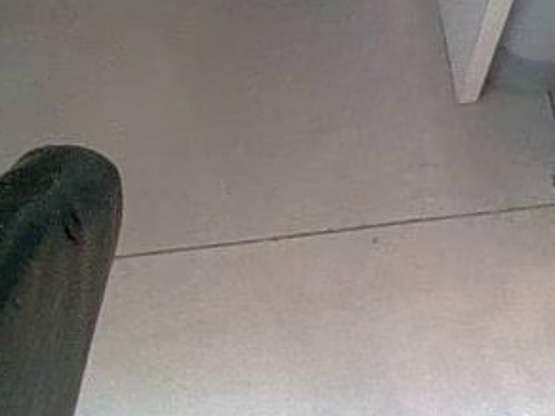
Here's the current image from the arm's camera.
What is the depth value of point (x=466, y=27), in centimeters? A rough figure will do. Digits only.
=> 61
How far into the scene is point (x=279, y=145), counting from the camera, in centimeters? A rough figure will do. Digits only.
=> 72
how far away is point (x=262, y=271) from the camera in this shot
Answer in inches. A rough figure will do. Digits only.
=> 27
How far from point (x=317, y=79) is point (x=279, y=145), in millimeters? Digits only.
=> 75
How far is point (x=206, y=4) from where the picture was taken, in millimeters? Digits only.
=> 758
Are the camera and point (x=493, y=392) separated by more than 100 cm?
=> no
